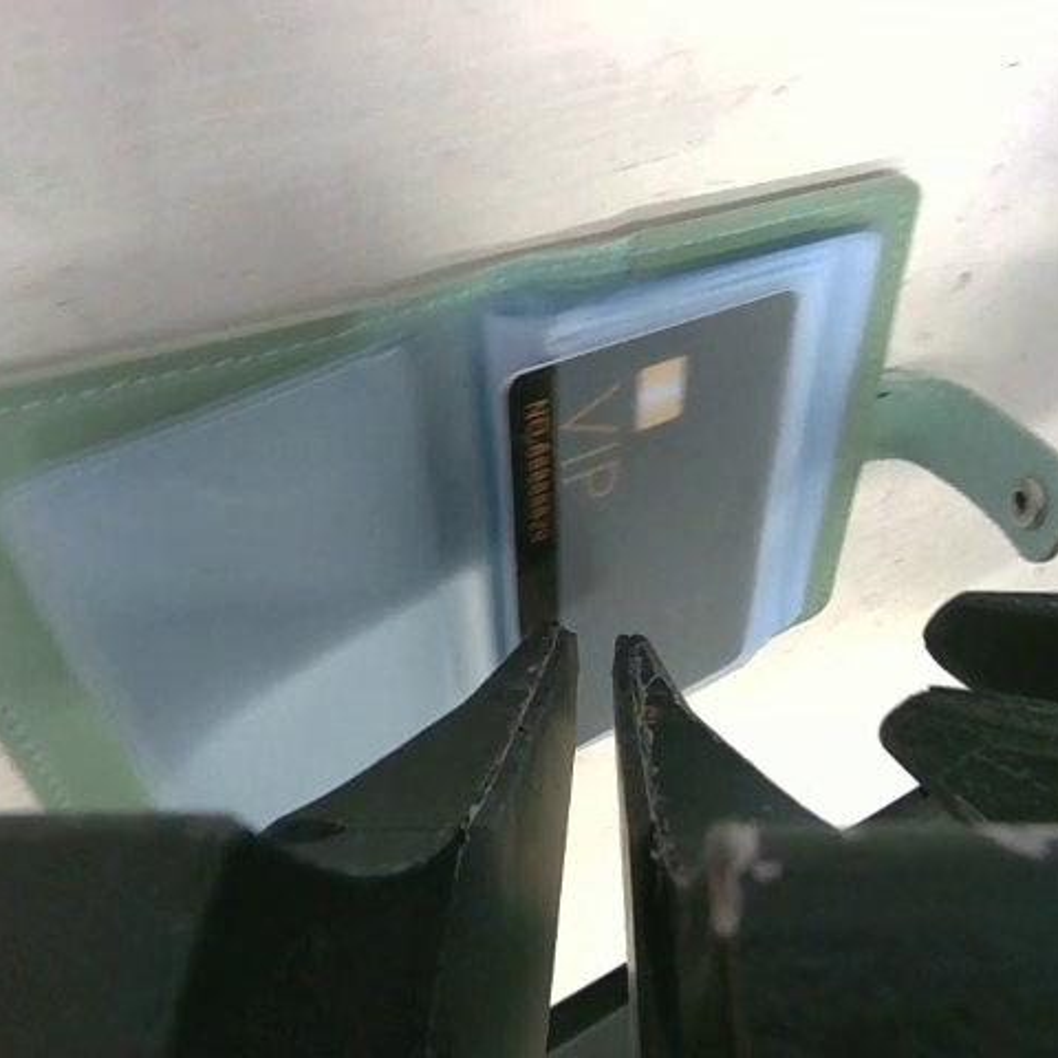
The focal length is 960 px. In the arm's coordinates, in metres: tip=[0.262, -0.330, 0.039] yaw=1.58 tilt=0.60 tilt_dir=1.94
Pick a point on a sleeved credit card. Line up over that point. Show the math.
Sleeved credit card: at (646, 417)
Going straight down, the gripper lands at: (553, 602)
Offset right in the picture ≈ 0.017 m
Offset up in the picture ≈ 0.029 m
Picture right, in the arm's axes = (cos(yaw), sin(yaw)) = (cos(1.58), sin(1.58)) = (-0.009, 1.000)
Picture up, in the arm's axes = (-sin(yaw), cos(yaw)) = (-1.000, -0.009)
Move = offset right × picture right + offset up × picture up = 0.017 × (-0.009, 1.000) + 0.029 × (-1.000, -0.009) = (-0.029, 0.017) m
New position = tip + move = (0.262, -0.330) + (-0.029, 0.017) = (0.233, -0.313) m
Distance to move = √((-0.029)² + 0.017²) = 0.034 m
Lined up to begin with (within 0.02 m)? 0.034 ≥ 0.02, so no
